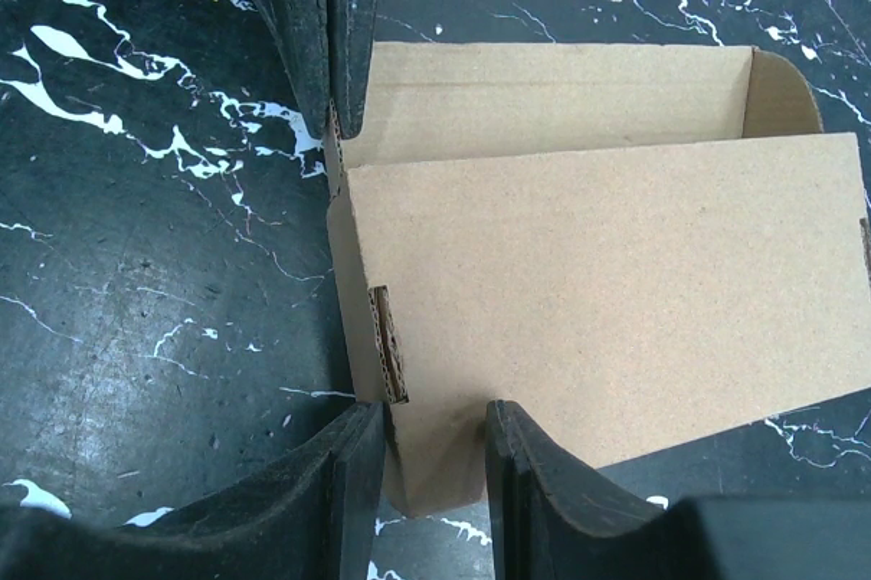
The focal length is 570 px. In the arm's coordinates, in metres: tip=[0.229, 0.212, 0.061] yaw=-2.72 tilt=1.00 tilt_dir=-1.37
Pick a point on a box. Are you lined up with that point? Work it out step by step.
Box: pixel (612, 238)
Spot straight below the gripper: (431, 414)
Error right in the image ≈ 0.053 m
Error up in the image ≈ 0.051 m
Image right, in the arm's axes = (cos(yaw), sin(yaw)) = (cos(-2.72), sin(-2.72)) = (-0.912, -0.409)
Image up, in the arm's axes = (-sin(yaw), cos(yaw)) = (0.409, -0.912)
Move = error right × image right + error up × image up = 0.053 × (-0.912, -0.409) + 0.051 × (0.409, -0.912) = (-0.027, -0.068) m
New position = tip + move = (0.229, 0.212) + (-0.027, -0.068) = (0.202, 0.144) m
Distance to move = √((-0.027)² + (-0.068)²) = 0.073 m
Lined up (within 0.02 m)? 0.073 ≥ 0.02, so no
